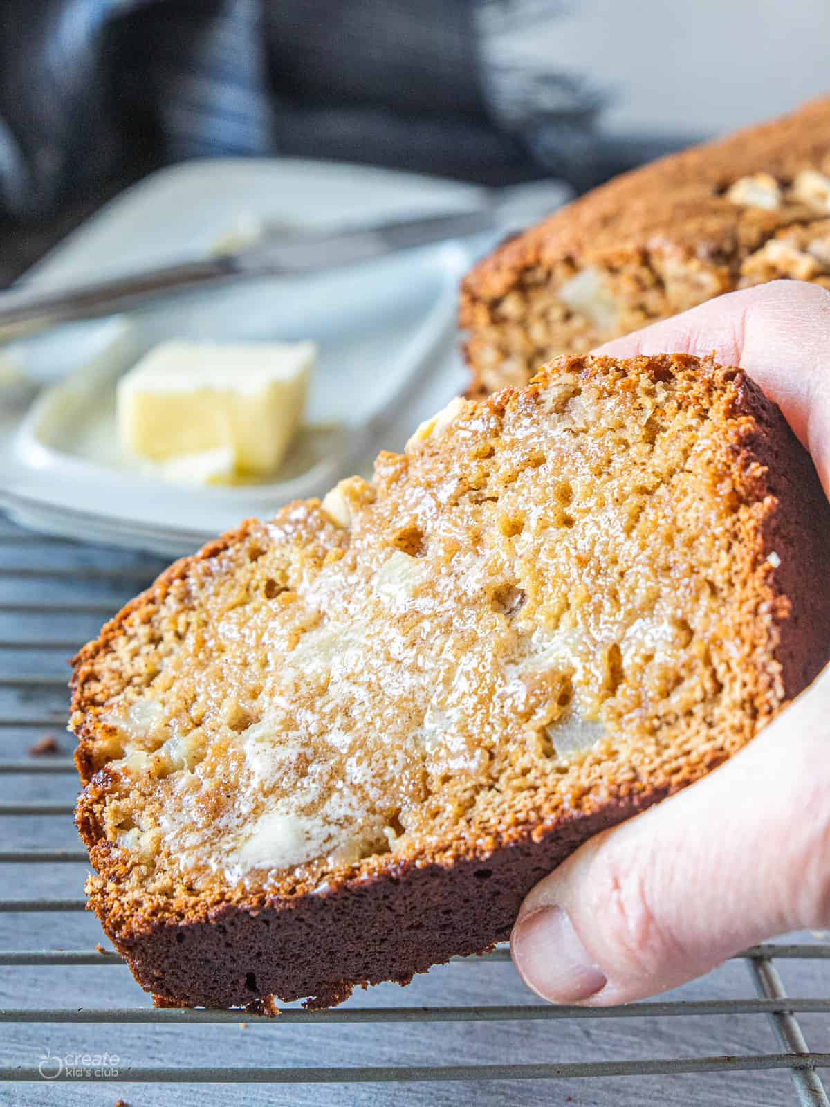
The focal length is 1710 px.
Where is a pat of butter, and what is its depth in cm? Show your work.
Position in the image: (215, 401)
Opposite edges: (120, 412), (306, 392)
Size in pixels = sqrt((306 - 120)^2 + (412 - 392)^2) = 187 px
Physical size ≈ 4.3 cm
Distance from the camera = focal length * physical size / size in pixels = 1710 * 4.3 / 187 = 39.3 cm
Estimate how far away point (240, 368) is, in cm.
39.8
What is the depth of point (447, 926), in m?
0.23
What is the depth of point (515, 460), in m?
0.24
